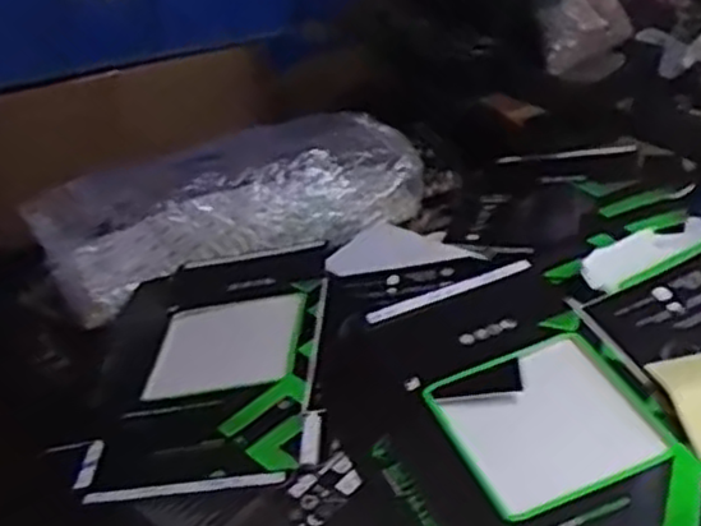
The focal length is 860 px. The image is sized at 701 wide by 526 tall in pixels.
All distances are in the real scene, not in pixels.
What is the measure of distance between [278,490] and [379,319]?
0.550 feet

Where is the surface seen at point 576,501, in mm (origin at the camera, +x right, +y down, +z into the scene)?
(139, 147, 537)

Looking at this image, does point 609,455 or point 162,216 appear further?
point 162,216

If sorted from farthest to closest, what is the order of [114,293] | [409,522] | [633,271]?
[114,293] > [633,271] > [409,522]

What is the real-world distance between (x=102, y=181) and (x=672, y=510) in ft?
1.973

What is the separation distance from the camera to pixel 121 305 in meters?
0.840

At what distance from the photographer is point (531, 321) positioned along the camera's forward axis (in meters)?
0.658

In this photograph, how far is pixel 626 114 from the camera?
1003 mm

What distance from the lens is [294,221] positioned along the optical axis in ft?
2.844

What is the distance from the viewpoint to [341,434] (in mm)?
604

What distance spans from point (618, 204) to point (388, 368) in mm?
338

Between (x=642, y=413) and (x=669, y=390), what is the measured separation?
2.4cm

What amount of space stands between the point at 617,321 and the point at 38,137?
93.8cm

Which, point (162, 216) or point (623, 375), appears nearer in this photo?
point (623, 375)

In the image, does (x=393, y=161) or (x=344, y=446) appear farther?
(x=393, y=161)

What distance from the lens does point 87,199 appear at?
2.790 ft

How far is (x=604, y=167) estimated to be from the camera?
0.896 meters

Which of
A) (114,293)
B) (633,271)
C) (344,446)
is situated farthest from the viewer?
(114,293)

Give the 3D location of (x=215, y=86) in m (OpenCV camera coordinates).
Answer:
(-0.224, -0.293, 1.426)

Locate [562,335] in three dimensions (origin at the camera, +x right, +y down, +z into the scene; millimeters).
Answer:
(156, 53, 643)

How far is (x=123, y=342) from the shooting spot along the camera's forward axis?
767mm

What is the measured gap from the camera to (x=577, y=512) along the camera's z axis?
20.97 inches

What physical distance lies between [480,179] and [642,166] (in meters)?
0.179
